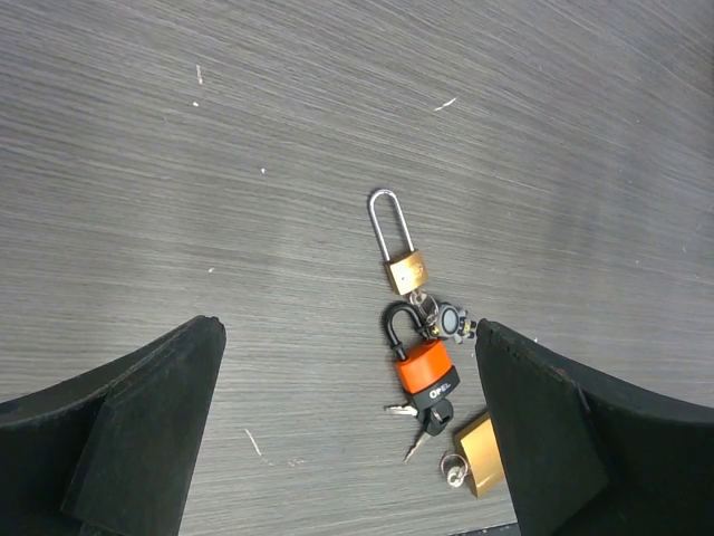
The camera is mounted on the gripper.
From where the picture was taken, the spot at (x=566, y=479) is about 0.087 m away.
The real-world distance between the spot at (x=566, y=479) and the spot at (x=46, y=421) is approximately 0.093 m.
Seen from the camera, of the spot at (x=628, y=144) and the spot at (x=86, y=257) the further one is the spot at (x=628, y=144).
The photo places the spot at (x=587, y=420) at a depth of 0.079 m.
The spot at (x=335, y=507) is at a depth of 0.344 m.
The distance from the camera to the spot at (x=46, y=421) is 0.064 m.
